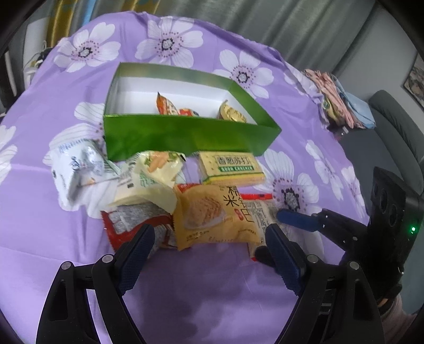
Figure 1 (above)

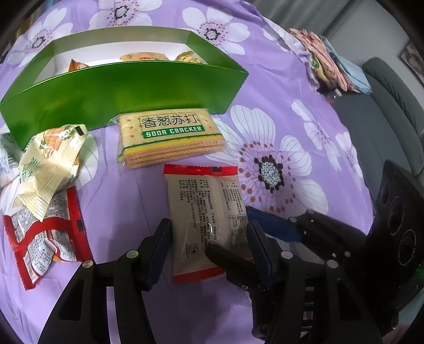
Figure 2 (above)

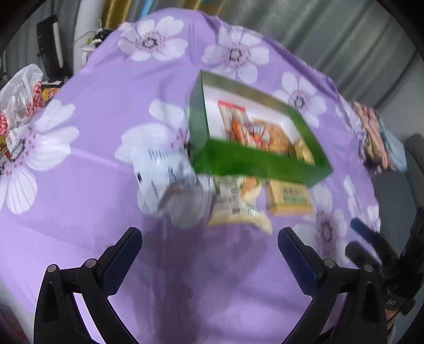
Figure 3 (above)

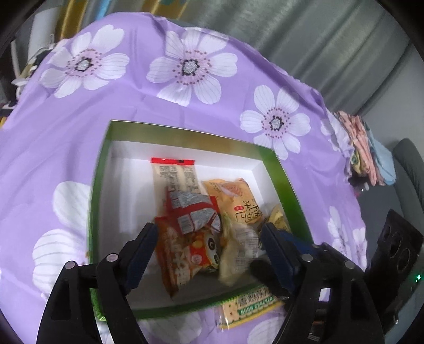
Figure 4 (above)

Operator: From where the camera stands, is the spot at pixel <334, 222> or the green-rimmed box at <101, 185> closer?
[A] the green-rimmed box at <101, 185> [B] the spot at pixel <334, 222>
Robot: [A]
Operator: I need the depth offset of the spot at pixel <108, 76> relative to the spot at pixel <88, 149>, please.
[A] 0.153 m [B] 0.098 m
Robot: [B]
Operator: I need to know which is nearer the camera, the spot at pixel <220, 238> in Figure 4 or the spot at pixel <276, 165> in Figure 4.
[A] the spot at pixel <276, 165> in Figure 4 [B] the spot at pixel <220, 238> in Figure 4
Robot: [B]
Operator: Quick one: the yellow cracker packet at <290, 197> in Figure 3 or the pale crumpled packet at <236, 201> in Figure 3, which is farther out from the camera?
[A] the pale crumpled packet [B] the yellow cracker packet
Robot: [B]
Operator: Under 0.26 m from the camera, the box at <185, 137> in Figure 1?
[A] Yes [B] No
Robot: [A]
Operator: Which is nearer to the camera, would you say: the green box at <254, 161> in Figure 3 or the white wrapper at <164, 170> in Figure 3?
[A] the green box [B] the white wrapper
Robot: [B]
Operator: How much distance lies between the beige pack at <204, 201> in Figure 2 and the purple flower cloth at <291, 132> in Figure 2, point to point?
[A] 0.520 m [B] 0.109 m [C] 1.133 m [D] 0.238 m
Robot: [D]
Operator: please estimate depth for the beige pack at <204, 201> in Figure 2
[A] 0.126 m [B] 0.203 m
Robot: [A]
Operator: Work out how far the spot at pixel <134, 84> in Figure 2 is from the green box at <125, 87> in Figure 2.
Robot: 0.009 m
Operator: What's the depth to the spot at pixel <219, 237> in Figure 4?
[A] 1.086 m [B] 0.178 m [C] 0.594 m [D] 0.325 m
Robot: [B]
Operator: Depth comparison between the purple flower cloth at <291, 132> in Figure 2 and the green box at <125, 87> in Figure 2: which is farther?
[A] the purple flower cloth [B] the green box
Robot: [A]
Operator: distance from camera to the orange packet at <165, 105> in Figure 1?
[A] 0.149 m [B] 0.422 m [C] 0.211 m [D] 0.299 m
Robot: [C]
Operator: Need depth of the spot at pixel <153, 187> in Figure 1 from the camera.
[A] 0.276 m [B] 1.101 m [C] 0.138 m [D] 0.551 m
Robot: [C]
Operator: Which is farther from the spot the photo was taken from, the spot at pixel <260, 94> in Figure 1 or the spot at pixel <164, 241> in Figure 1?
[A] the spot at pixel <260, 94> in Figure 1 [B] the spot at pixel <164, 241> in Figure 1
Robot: [A]
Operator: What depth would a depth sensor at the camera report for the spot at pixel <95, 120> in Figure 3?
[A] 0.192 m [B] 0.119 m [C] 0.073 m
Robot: [A]
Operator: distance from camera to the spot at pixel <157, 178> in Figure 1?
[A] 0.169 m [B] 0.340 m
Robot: [A]
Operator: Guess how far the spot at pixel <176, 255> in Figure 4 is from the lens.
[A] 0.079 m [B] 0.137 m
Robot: [B]
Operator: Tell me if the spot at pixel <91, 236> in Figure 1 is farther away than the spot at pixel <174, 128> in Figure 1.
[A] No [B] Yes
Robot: [A]
